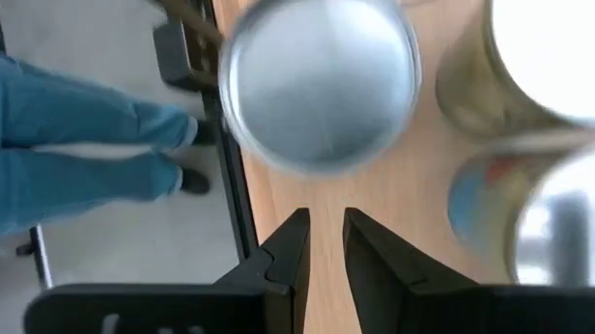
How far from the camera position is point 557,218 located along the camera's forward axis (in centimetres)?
8.9

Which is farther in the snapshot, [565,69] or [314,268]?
[314,268]

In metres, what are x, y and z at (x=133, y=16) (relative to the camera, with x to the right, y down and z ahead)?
(-0.675, -0.619, 1.286)

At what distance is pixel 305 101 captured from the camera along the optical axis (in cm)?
10.5

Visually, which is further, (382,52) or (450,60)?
(450,60)

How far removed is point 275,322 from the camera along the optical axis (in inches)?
1.53

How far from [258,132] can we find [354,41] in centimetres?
4.4

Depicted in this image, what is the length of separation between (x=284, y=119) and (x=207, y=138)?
113.1 cm

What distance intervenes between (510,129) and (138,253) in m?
1.48

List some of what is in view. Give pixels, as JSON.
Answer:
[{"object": "person", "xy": [82, 147]}]

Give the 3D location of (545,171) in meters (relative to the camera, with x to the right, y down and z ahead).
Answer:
(0.075, 0.001, 0.093)

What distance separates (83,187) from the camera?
2.451 ft

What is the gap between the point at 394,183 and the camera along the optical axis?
7.66 inches

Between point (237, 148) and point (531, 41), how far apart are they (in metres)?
0.22

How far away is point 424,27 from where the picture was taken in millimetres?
185

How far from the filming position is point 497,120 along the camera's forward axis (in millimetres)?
123

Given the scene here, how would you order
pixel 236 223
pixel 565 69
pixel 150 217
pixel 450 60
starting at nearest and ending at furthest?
pixel 565 69 < pixel 450 60 < pixel 236 223 < pixel 150 217

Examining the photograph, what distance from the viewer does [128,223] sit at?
133.9 cm
